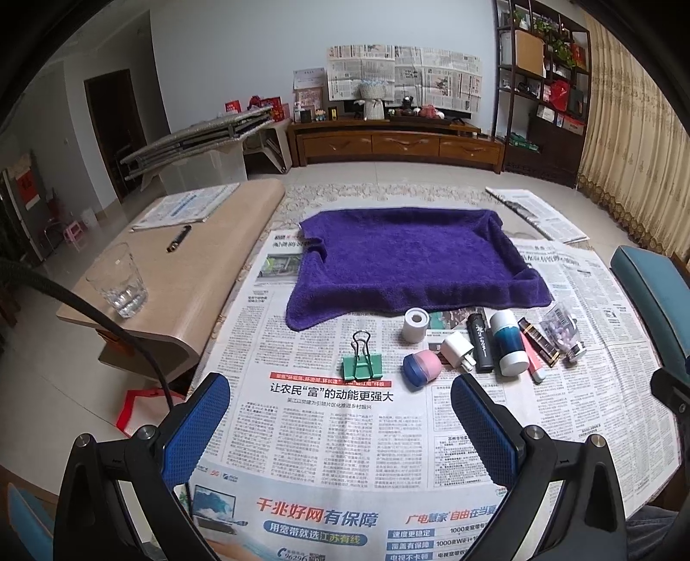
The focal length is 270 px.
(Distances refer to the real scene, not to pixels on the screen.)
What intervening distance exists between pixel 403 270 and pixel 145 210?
0.723 metres

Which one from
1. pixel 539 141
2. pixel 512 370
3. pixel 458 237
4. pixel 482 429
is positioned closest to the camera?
pixel 482 429

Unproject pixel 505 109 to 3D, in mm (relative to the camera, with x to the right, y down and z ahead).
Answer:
(1568, -1816, 1663)

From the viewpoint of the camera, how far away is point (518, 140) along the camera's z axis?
1.683 meters

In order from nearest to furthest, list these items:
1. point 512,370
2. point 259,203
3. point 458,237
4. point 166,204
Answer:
1. point 512,370
2. point 458,237
3. point 259,203
4. point 166,204

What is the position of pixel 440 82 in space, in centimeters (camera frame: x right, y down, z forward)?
(80.0, -175.4, 148.3)

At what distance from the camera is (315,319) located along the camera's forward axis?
0.334 meters

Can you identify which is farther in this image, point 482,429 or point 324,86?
point 324,86

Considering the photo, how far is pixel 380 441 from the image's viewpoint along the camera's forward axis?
0.744ft

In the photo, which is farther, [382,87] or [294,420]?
[382,87]

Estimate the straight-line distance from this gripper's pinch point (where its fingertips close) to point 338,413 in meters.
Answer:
0.144

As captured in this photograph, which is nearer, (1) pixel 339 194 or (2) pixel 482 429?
(2) pixel 482 429

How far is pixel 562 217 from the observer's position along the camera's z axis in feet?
1.676

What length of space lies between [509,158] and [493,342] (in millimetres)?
2417

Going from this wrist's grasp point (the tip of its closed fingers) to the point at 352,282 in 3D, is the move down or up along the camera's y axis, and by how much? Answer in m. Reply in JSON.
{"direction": "up", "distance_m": 0.061}

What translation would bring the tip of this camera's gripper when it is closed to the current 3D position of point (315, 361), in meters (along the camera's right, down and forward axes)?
(-0.028, 0.035, 0.164)

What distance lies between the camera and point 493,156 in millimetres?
1761

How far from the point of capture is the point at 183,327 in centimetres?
29.4

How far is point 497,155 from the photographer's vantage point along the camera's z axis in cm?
173.9

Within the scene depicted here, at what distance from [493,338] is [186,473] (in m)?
0.325

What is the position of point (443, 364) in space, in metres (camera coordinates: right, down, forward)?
(0.116, 0.072, 0.278)

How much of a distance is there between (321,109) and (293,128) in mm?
319

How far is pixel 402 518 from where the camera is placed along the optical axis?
0.560 feet

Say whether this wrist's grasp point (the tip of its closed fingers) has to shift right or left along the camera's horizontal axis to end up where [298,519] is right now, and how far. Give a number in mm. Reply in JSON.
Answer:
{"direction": "left", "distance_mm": 38}

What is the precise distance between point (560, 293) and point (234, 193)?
2.333ft

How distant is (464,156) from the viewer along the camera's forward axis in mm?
1809

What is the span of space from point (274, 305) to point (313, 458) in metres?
0.211
